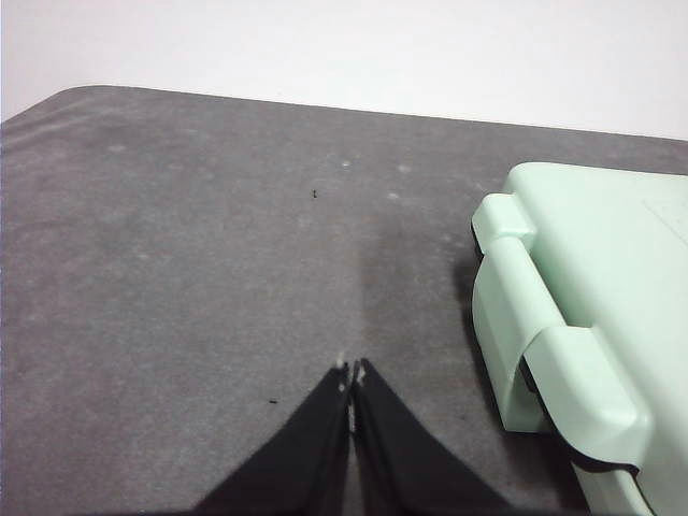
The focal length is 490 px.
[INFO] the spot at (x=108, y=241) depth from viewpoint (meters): 0.356
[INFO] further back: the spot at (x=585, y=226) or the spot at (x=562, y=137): spot at (x=562, y=137)
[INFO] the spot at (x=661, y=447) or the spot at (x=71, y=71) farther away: spot at (x=71, y=71)
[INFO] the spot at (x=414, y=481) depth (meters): 0.071
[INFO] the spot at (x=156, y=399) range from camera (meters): 0.246
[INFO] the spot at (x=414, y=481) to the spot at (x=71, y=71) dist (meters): 0.746
